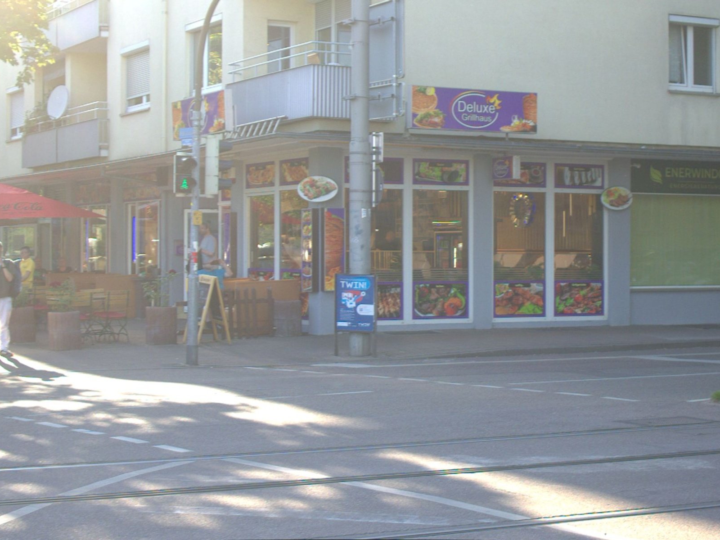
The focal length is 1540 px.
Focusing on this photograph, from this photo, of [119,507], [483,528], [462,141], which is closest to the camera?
[483,528]

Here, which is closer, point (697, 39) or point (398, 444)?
point (398, 444)

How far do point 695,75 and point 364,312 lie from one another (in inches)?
403

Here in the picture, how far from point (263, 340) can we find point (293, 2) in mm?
7066

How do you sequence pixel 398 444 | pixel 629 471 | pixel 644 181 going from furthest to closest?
pixel 644 181
pixel 398 444
pixel 629 471

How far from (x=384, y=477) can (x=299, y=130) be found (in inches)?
664

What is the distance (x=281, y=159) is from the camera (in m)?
28.2

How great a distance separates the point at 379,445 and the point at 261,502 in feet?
10.0

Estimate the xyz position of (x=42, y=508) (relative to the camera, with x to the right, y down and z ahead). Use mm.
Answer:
(-1951, 1457, 9465)

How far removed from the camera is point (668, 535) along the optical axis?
8613 millimetres

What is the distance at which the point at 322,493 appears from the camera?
1007 cm

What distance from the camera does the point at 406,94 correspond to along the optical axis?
2333 centimetres

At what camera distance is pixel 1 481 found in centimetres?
1073

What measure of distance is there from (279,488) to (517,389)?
8.20 metres

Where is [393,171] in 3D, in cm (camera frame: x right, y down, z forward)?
(58, -169, 2675)

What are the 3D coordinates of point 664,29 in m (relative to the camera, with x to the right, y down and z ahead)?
(5.79, -4.53, 29.33)

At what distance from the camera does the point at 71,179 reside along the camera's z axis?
120 ft

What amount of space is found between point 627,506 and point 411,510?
135 cm

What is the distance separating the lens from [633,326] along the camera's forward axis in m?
29.1

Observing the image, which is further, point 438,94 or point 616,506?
point 438,94

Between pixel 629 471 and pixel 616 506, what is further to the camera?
pixel 629 471

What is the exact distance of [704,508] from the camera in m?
9.55

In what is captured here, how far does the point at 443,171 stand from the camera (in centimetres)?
2724
